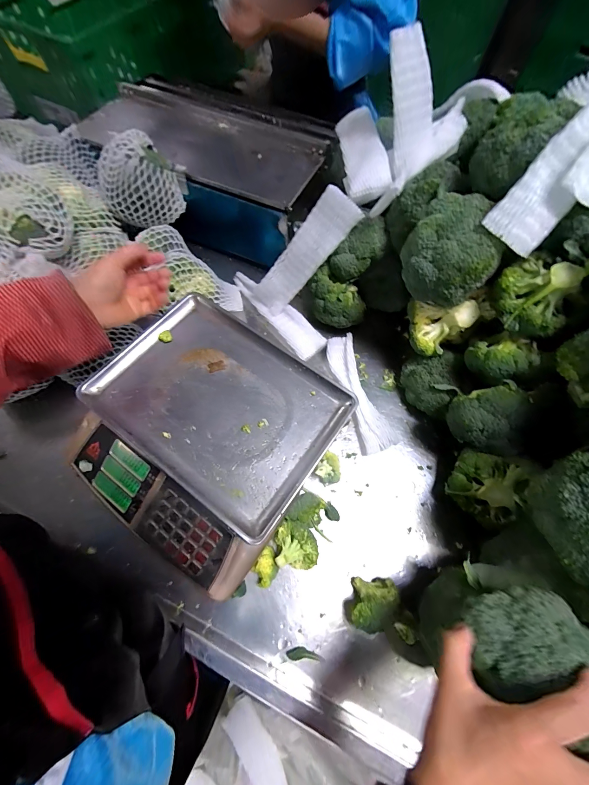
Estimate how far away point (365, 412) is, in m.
0.55
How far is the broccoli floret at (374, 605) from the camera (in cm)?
42.2
